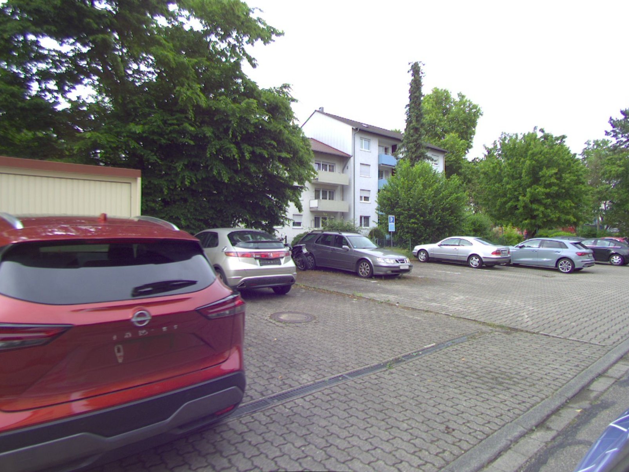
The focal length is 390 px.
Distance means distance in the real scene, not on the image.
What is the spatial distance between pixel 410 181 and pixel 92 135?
16466 mm

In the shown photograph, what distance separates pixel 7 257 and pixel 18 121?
42.7 feet

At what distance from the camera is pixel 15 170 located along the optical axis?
5.89 m

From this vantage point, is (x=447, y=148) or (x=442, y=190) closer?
(x=442, y=190)

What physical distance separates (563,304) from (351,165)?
3413 centimetres

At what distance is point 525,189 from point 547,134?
4954 mm

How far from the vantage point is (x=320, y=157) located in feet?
133

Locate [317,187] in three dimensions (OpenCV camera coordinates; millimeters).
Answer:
(335, -4881, 40424)

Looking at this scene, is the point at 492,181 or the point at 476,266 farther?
the point at 492,181

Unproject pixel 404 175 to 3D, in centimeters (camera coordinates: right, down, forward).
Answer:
(535, -344, 2323)

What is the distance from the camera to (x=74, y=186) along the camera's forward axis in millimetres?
6430

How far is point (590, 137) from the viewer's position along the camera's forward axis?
195 feet

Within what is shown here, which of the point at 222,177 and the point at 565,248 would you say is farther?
the point at 565,248

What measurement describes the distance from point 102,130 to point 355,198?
33.6 meters

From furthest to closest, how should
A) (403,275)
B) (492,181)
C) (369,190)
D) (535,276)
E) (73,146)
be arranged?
(369,190) > (492,181) > (535,276) > (403,275) > (73,146)

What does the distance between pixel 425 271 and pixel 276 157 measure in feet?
23.1

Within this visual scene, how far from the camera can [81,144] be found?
930 cm

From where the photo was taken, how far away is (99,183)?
6657 millimetres

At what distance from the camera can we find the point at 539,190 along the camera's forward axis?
2999 cm

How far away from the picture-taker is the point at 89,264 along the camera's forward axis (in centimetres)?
238

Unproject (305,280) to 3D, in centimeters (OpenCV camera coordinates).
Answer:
(-27, 126, 1164)

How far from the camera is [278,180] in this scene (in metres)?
16.2

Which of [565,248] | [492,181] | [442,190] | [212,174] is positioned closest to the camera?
[212,174]
